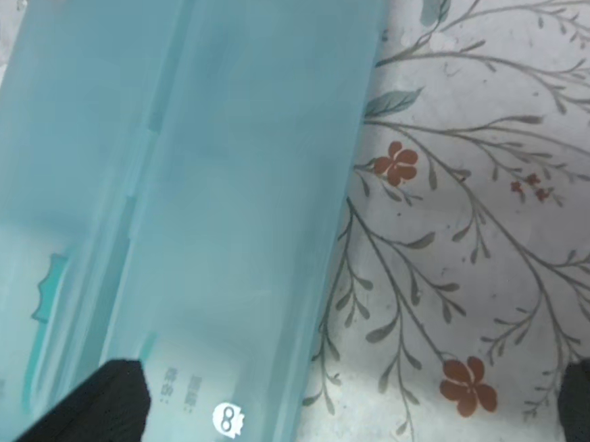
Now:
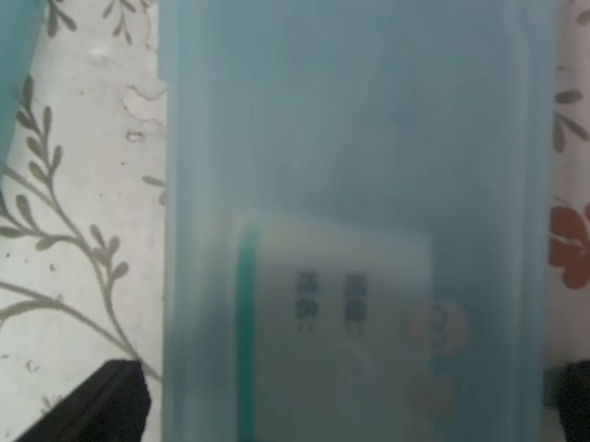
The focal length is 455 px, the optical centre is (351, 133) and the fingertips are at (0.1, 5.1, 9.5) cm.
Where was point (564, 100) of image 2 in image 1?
[448, 289]
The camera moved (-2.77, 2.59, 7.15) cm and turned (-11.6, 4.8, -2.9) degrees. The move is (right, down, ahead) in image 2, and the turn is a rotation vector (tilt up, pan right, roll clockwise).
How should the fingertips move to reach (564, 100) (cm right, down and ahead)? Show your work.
In image 1: (448, 289)
Lens distortion: small
Corrected for the turn = (448, 289) rotated by (11.6, -4.8, 2.9) degrees = (400, 194)
Shift in x = 400 - 564 = -164 px
Pixels from centre = 400 - 351 = 49 px
Depth = (focal length * move right - pixels from centre * move ahead) / shift = (455 * (-2.77) - 49 * 7.15) / (-164) = (-1260.35 - 350.35) / (-164) = -1610.7 / (-164) = 9.8 cm
Right of the camera = (x - centre x) * depth / focal length = (564 - 351) * 9.8 / 455 = 4.6 cm
Down from the camera = (y - centre y) * depth / focal length = (100 - 133) * 9.8 / 455 = -0.7 cm
Offset = (right, down, depth) - fingertips = (4.6, -0.7, 9.8) - (0.1, 5.1, 9.5) = (4.5, -5.8, 0.3) cm
Is that point where the fingertips would close? no
